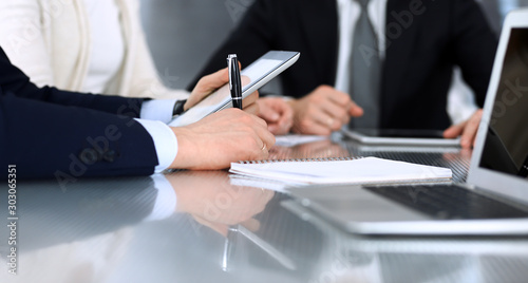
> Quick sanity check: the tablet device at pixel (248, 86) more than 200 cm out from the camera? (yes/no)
No.
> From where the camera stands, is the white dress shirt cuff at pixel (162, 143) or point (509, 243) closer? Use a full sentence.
Between the white dress shirt cuff at pixel (162, 143) and point (509, 243), the one closer to the camera is point (509, 243).
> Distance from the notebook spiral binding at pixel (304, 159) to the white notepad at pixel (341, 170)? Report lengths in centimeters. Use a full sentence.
Going straight from the white notepad at pixel (341, 170) to the notebook spiral binding at pixel (304, 159) covers 10.1 cm.
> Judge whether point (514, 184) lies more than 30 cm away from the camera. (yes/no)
Yes.
